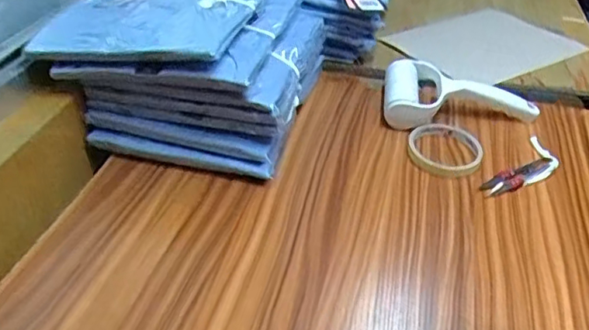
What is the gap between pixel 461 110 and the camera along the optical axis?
0.731 meters

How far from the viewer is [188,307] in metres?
0.466

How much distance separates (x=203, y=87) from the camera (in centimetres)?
55.3

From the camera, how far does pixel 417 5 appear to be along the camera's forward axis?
0.985 meters

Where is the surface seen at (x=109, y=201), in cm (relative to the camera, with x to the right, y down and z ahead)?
(-18.6, 3.6, 56.7)

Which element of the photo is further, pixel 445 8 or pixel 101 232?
pixel 445 8

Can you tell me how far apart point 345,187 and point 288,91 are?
0.401 ft

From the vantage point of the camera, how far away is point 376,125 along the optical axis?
0.697 m

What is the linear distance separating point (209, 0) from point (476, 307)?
1.399 feet

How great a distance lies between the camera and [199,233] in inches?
21.30

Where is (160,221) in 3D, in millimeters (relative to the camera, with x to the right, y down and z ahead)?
(-133, 56, 556)

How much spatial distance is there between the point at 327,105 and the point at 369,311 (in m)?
0.329

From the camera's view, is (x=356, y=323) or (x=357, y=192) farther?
(x=357, y=192)

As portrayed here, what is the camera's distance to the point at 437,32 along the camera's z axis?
94.9 centimetres

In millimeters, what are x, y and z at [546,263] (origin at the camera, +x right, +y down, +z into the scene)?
(236, 92, 519)

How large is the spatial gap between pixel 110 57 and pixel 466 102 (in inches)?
17.52

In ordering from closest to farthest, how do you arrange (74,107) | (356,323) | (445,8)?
(356,323), (74,107), (445,8)

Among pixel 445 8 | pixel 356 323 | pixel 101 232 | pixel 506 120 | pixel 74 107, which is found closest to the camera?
pixel 356 323

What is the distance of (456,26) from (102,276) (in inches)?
29.21

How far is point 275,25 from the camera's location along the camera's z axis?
0.668m

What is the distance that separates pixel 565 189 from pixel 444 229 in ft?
0.527

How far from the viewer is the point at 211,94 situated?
1.840ft
